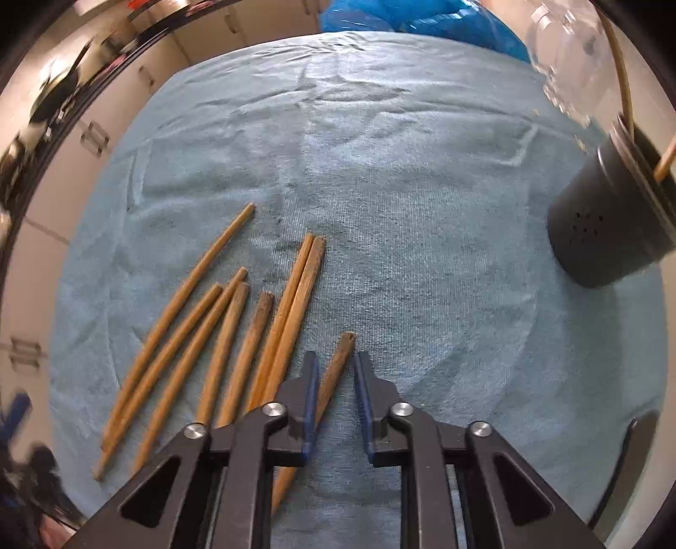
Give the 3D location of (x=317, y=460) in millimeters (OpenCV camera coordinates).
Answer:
(-8, 88, 116)

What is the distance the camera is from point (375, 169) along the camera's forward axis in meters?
0.154

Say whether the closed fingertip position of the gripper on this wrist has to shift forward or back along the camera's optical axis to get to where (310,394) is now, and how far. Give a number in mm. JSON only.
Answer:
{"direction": "back", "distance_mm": 40}

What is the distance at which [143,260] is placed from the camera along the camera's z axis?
0.531 ft

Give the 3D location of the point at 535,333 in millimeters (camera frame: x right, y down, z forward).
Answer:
(119, 24, 116)

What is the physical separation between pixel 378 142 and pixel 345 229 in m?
0.076

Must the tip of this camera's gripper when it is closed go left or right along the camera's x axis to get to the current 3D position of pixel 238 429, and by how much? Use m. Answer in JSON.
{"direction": "left", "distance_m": 0.030}

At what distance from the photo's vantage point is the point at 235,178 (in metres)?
0.168

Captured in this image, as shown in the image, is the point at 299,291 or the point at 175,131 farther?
the point at 175,131

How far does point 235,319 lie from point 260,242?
4.8 cm

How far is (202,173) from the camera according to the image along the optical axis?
175 millimetres

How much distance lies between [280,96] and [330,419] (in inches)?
10.45

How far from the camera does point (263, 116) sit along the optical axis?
7.28 inches

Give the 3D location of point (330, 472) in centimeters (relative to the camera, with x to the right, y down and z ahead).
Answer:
(-0.1, 9.5, 11.3)

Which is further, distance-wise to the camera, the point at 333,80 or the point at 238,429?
the point at 333,80

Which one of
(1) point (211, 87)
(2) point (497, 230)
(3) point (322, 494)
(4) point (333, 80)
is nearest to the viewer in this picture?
(3) point (322, 494)

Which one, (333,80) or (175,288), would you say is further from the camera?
(333,80)

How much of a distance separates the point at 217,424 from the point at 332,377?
0.246 ft

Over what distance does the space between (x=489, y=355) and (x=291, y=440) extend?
0.109 metres

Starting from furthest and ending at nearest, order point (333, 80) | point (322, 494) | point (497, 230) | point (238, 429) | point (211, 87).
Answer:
point (211, 87), point (333, 80), point (497, 230), point (322, 494), point (238, 429)

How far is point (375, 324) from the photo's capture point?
0.131m

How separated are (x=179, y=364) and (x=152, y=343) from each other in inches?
1.16

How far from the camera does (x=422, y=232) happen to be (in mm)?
140

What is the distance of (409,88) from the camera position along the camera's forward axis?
0.175m

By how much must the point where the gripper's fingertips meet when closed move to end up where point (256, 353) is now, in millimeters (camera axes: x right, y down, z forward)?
(-42, -4, 4)

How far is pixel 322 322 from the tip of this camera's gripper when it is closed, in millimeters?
23

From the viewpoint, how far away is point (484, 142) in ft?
0.498
